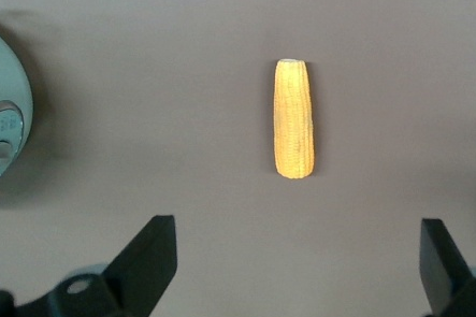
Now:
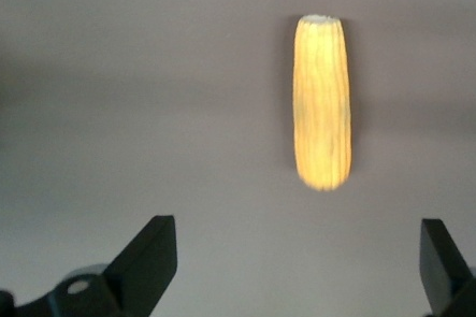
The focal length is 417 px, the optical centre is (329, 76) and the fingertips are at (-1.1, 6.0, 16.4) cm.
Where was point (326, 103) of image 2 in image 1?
[295, 114]
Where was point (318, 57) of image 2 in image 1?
[289, 83]
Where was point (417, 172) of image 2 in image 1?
[364, 171]
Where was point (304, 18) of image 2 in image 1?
[281, 60]
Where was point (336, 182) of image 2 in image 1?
[303, 172]
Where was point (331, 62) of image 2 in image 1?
[298, 86]
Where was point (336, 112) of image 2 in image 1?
[302, 120]
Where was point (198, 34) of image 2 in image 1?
[209, 74]
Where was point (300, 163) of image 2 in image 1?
[277, 160]
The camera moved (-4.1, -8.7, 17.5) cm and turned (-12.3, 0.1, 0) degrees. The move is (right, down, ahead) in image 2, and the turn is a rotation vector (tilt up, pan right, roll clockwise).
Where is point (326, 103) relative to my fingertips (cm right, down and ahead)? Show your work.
Same point in image 1: (295, 114)
Lens distortion: small
With the camera's turn undone = (295, 114) rotated by (12.3, -0.1, 0) degrees = (294, 24)
Shift in y = 24 - 103 = -79 px
Pixels from centre = 24 - 76 = -52 px
Depth = (focal length * move down - pixels from centre * move ahead) / shift = (417 * (-8.7) - (-52) * 17.5) / (-79) = (-3627.9 - (-910)) / (-79) = -2717.9 / (-79) = 34.4 cm
Right of the camera = (x - centre x) * depth / focal length = (326 - 329) * 34.4 / 417 = -0.2 cm
Down from the camera = (y - centre y) * depth / focal length = (103 - 76) * 34.4 / 417 = 2.2 cm
Offset = (right, down, depth) - fingertips = (-0.2, 2.2, 34.4) - (-1.1, 6.0, 16.4) = (0.9, -3.8, 18.0) cm
Is that point where the fingertips would close? no
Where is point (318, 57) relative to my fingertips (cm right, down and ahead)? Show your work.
Same point in image 1: (289, 83)
Lens distortion: small
With the camera's turn undone = (289, 83) rotated by (12.3, -0.1, 0) degrees = (287, -8)
Shift in y = -8 - 57 = -65 px
Pixels from centre = -8 - 76 = -84 px
Depth = (focal length * move down - pixels from centre * move ahead) / shift = (417 * (-8.7) - (-84) * 17.5) / (-65) = (-3627.9 - (-1470)) / (-65) = -2157.9 / (-65) = 33.2 cm
Right of the camera = (x - centre x) * depth / focal length = (318 - 329) * 33.2 / 417 = -0.9 cm
Down from the camera = (y - centre y) * depth / focal length = (57 - 76) * 33.2 / 417 = -1.5 cm
Offset = (right, down, depth) - fingertips = (-0.9, -1.5, 33.2) - (-1.1, 6.0, 16.4) = (0.2, -7.5, 16.8) cm
Is that point where the fingertips would close? no
